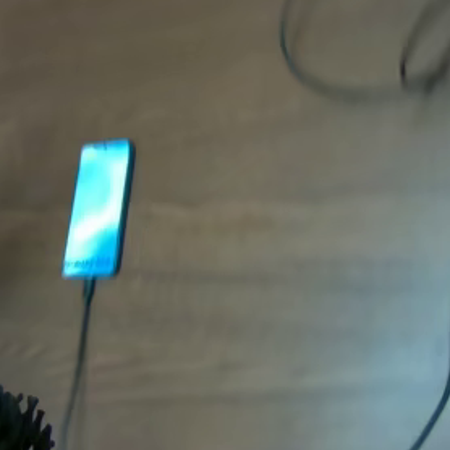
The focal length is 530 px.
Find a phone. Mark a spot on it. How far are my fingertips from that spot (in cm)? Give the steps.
Where the fingertips would meet: at (298, 425), depth ≈ 9.5 cm
Phone: at (94, 235), depth ≈ 59.5 cm
Forward = object depth − fingertip depth = 59.5 − 9.5 = 50.0 cm
Right of the fingertips ≈ -23.2 cm
Down from the fingertips ≈ -3.1 cm
Distance = √(forward² + right² + down²) = √(50.0² + (-23.2)² + (-3.1)²) = 55.2 cm
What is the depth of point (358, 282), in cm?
48.4
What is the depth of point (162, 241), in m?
0.569
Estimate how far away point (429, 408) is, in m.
0.435
